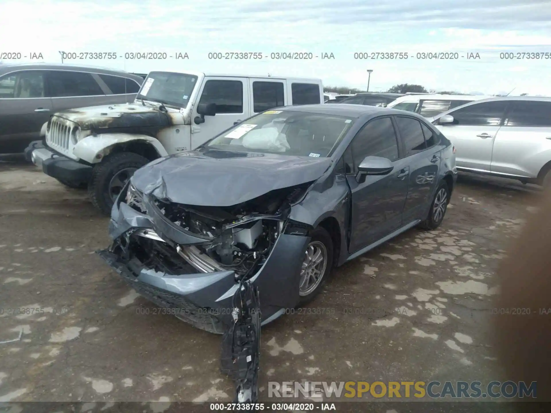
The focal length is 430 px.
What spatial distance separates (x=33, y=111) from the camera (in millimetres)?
7828

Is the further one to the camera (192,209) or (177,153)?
(177,153)

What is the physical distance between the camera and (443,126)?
916 cm

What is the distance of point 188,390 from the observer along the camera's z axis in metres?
2.69

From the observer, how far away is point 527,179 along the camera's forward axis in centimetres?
800

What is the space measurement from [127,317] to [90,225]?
7.55ft

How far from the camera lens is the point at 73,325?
328 cm

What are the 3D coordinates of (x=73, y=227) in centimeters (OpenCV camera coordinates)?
(-247, 25, 523)

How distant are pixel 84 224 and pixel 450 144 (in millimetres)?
4908

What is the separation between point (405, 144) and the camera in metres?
4.74

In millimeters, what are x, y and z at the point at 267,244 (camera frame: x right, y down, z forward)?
(-64, 286, 3221)

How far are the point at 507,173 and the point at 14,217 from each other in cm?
824

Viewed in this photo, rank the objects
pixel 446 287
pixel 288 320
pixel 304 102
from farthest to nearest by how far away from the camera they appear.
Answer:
1. pixel 304 102
2. pixel 446 287
3. pixel 288 320

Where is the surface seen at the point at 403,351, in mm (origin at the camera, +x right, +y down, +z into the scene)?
(955, 1081, 3191)

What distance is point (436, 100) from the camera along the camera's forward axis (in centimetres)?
1138

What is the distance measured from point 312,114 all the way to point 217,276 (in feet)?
7.60

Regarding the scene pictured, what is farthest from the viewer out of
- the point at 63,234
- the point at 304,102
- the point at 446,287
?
the point at 304,102

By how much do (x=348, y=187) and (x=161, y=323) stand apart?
1930mm

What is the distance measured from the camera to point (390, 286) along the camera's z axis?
417 cm

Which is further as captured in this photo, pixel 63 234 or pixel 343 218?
pixel 63 234

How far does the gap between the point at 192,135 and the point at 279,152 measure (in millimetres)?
2433

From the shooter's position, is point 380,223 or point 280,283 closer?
point 280,283

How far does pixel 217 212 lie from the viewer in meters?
3.21
